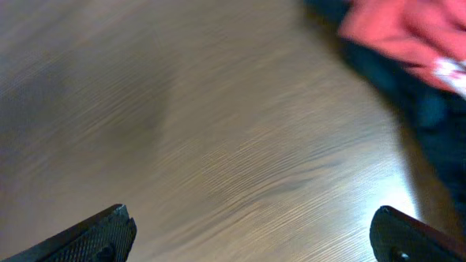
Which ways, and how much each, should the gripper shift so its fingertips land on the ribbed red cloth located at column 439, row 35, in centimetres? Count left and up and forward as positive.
(-15.5, 6.4, 15.6)
